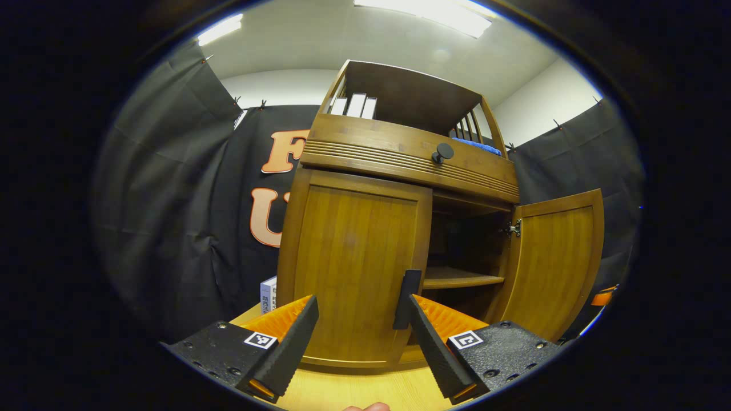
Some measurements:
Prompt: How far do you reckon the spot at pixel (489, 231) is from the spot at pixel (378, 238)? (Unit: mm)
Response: That's roughly 382 mm.

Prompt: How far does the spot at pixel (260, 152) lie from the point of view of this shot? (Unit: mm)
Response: Looks like 841 mm.

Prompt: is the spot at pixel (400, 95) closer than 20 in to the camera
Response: nope

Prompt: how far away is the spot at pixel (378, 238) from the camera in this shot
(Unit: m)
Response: The spot at pixel (378, 238) sits about 0.324 m away.

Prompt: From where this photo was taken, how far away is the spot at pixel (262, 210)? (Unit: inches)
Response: I'd say 31.4 in.

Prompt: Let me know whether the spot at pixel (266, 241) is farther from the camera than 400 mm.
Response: yep

